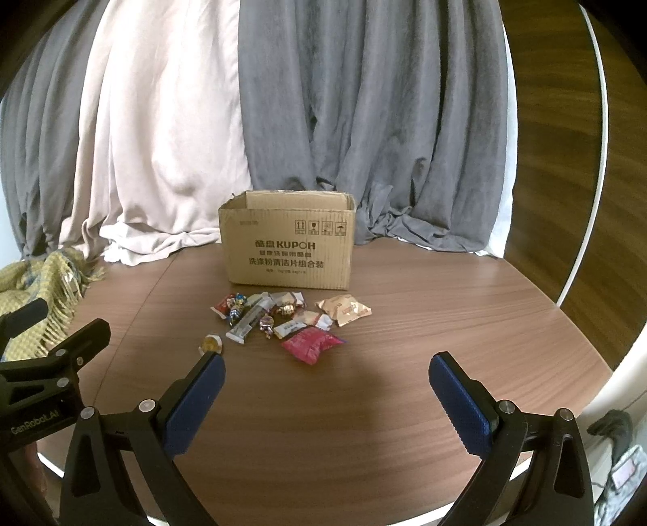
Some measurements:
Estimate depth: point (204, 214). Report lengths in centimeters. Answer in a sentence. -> Point (204, 214) lies at roughly 60.4 cm from the camera.
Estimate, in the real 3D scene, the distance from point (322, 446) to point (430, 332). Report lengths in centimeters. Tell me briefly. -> Straight-line distance, point (322, 446) to point (430, 332): 24.5 cm.
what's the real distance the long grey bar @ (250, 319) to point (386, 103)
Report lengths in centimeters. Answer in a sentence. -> The vector from the long grey bar @ (250, 319) to point (386, 103) has a length of 55.9 cm.
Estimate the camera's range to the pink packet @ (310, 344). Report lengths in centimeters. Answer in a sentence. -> The camera sees the pink packet @ (310, 344) at a depth of 31.3 cm.
